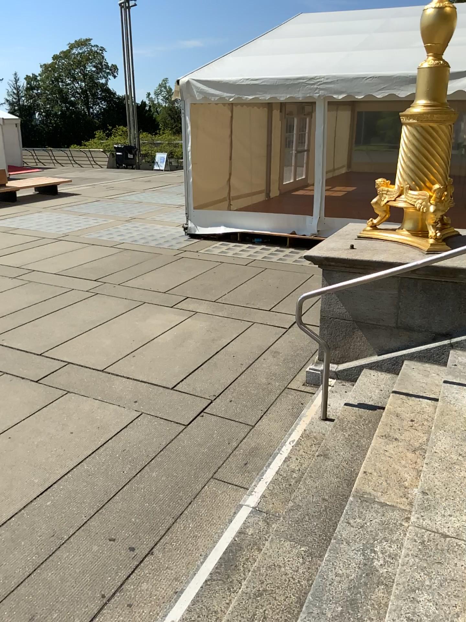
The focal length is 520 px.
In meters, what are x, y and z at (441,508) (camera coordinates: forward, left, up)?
(2.17, -0.88, -0.86)

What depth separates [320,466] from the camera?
114 inches

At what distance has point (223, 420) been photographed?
3857 mm

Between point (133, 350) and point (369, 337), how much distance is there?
2187mm

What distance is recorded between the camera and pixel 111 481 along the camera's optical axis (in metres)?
3.21

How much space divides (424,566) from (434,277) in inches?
89.7

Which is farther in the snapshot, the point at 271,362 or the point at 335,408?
the point at 271,362

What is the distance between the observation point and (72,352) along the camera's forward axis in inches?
192

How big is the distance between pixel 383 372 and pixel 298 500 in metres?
1.59

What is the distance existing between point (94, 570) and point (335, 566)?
1233 mm

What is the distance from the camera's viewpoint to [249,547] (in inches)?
99.1

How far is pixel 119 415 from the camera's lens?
3936 millimetres

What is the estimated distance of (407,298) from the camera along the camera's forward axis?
3867 millimetres

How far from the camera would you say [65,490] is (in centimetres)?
312

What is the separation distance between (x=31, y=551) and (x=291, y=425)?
1857 millimetres

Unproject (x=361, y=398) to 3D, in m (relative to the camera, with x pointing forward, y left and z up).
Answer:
(3.69, -0.93, -0.67)

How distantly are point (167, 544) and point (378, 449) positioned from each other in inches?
49.5

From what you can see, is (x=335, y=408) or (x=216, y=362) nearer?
(x=335, y=408)

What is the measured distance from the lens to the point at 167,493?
122 inches

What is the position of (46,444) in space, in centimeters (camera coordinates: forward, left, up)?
(355, 128, -97)
